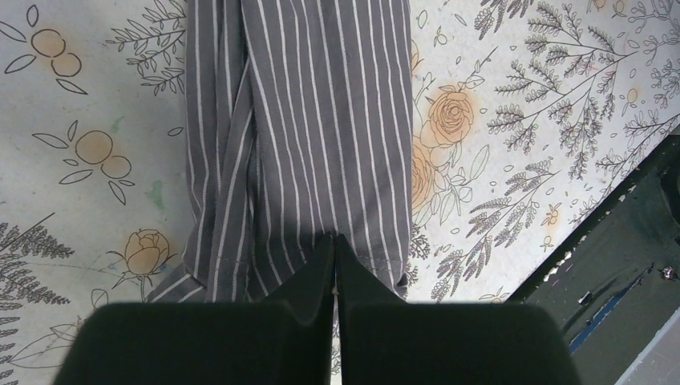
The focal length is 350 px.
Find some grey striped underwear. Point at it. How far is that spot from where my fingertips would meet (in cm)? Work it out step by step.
Where the fingertips would meet: pixel (336, 239), depth ~ 14.9 cm
Grey striped underwear: pixel (298, 63), depth ~ 13.9 cm
Ahead = object depth - fingertip depth = 13.9 - 14.9 = -1.0 cm
Right of the fingertips ~ -1.5 cm
Down from the fingertips ~ -7.2 cm
Total distance = sqrt(ahead**2 + right**2 + down**2) = sqrt((-1.0)**2 + (-1.5)**2 + (-7.2)**2) = 7.4 cm
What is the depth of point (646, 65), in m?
0.220
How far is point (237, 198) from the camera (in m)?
0.136
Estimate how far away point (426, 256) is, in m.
0.184
